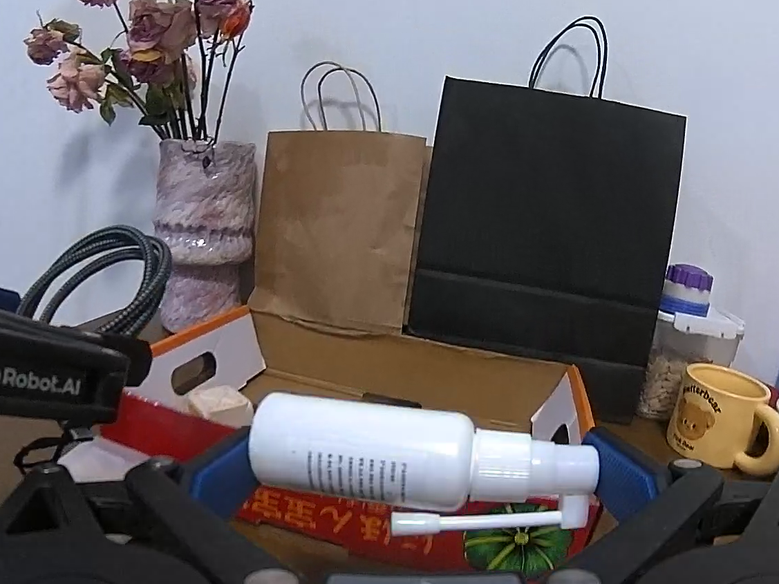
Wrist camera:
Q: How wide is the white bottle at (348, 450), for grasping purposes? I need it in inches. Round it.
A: about 1 in
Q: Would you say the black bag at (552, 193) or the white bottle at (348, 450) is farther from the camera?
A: the black bag
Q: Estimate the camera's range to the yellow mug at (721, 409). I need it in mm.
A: about 423 mm
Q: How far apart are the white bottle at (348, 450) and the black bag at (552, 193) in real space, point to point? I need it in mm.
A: about 430 mm
